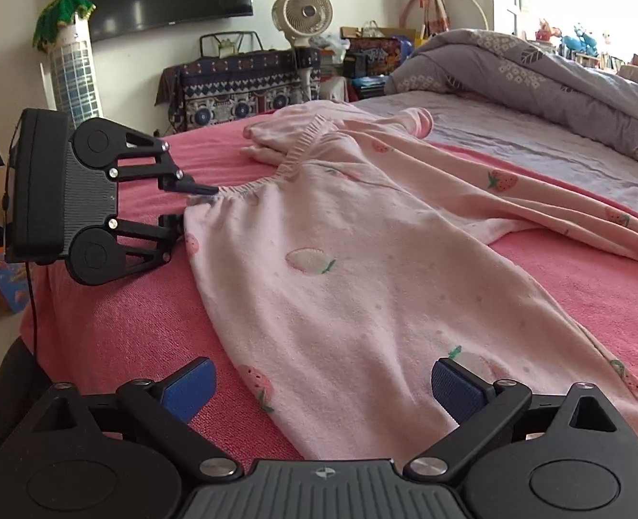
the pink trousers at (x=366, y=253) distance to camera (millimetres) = 239
